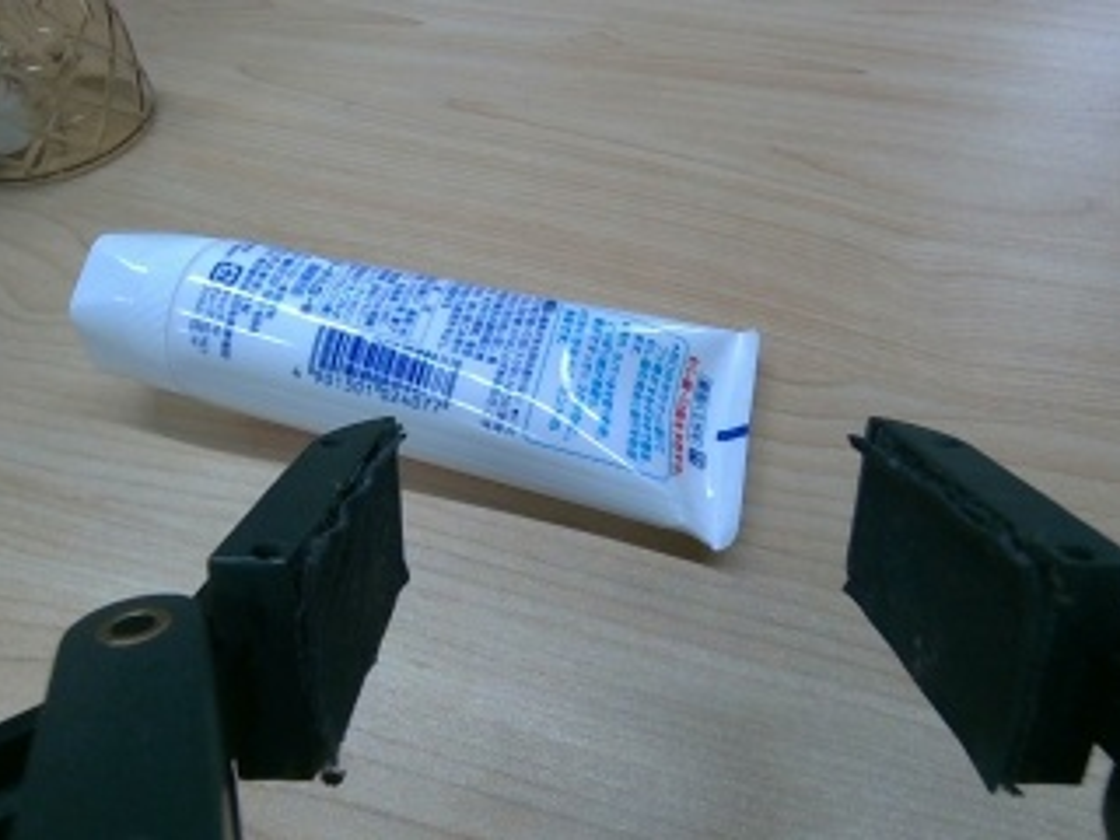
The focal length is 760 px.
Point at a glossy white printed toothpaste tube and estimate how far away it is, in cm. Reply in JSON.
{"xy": [575, 400], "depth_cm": 16.5}
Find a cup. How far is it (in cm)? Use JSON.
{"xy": [15, 75], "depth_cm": 23.3}
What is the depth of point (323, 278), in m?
0.170
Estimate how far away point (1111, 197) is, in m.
0.229
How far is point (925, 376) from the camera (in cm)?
19.1
